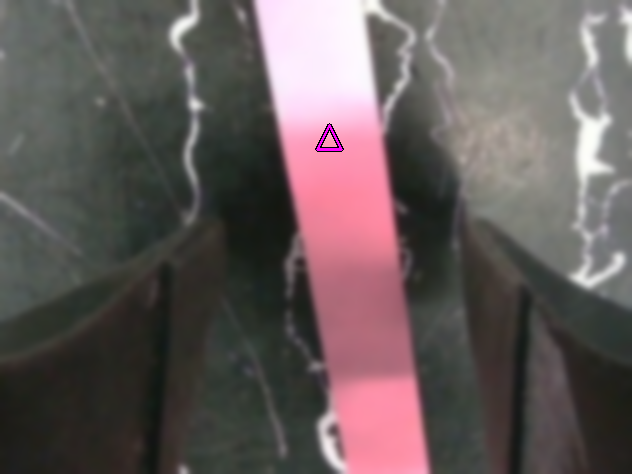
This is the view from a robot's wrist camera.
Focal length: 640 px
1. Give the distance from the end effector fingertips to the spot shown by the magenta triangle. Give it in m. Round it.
The spot shown by the magenta triangle is 0.02 meters away.
